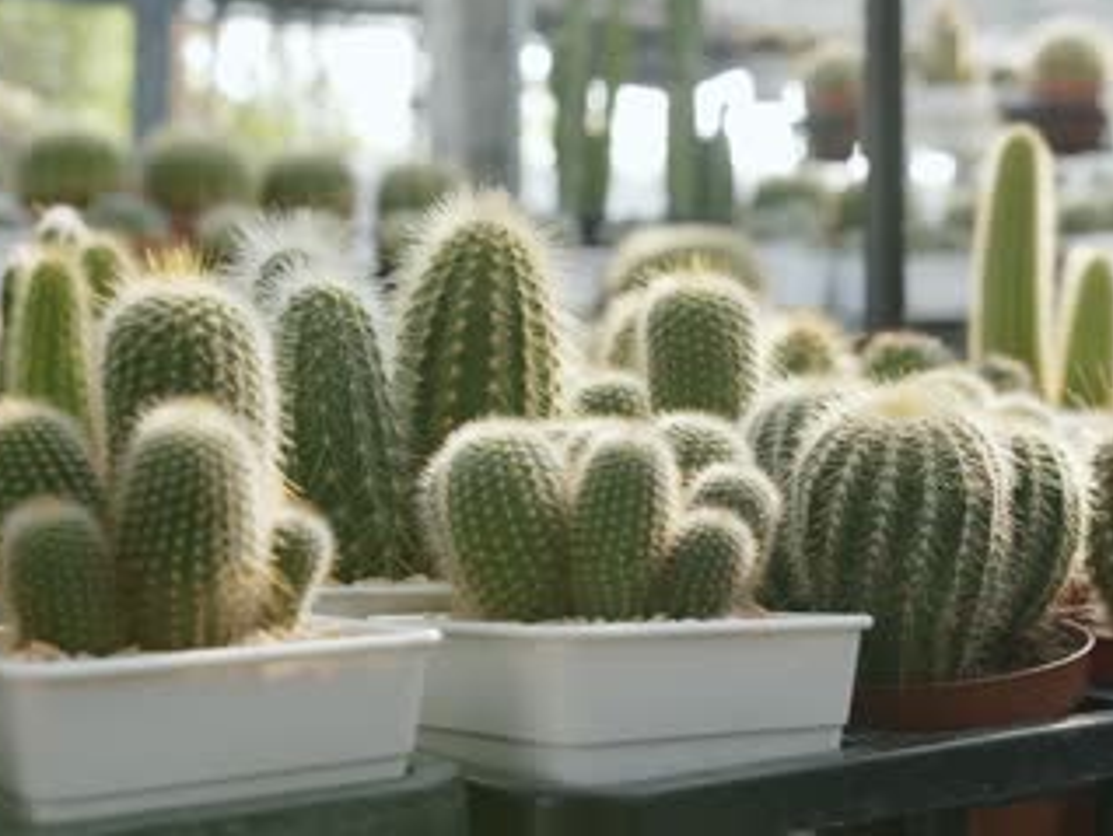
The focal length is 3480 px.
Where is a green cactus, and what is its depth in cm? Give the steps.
Location: (344, 428)
Endpoints: (306, 278), (383, 575)
Apparent size = sqrt((383 - 306)^2 + (575 - 278)^2) = 307 px
True size: about 11.7 cm
Distance = focal length * true size / apparent size = 3480 * 11.7 / 307 = 132.6 cm
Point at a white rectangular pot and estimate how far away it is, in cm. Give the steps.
Location: (638, 694)
Endpoints: (425, 704), (852, 683)
Apparent size = sqrt((852 - 425)^2 + (704 - 683)^2) = 428 px
True size: about 14.3 cm
Distance = focal length * true size / apparent size = 3480 * 14.3 / 428 = 116.3 cm
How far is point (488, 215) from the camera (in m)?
1.36
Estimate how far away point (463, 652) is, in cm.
117.4
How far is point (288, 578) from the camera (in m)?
1.15
